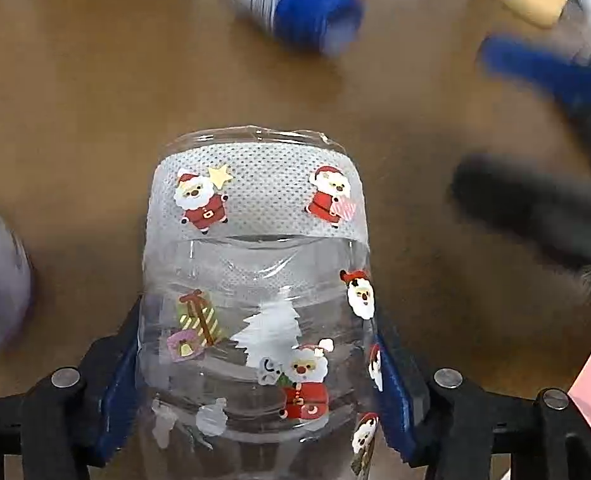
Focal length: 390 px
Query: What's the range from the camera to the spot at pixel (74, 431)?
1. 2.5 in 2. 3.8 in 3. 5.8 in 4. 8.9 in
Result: 1. 2.5 in
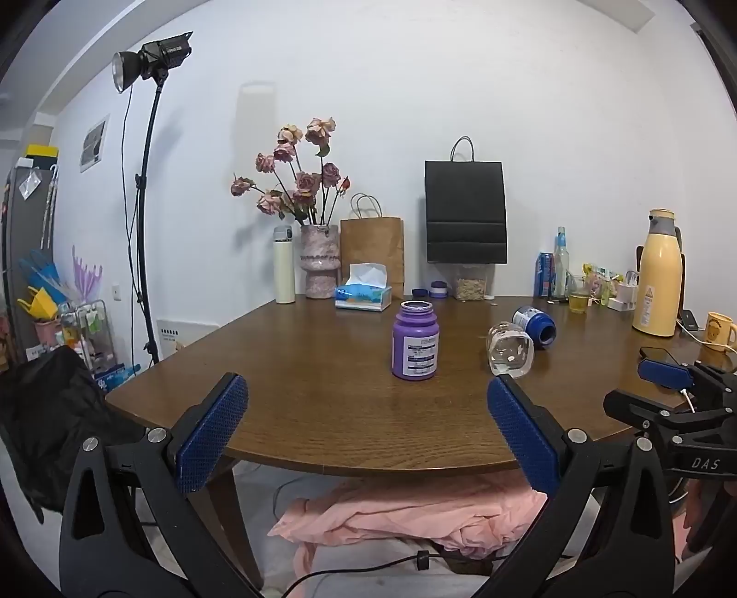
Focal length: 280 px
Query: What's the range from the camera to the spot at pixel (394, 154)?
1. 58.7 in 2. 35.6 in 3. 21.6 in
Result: 2. 35.6 in
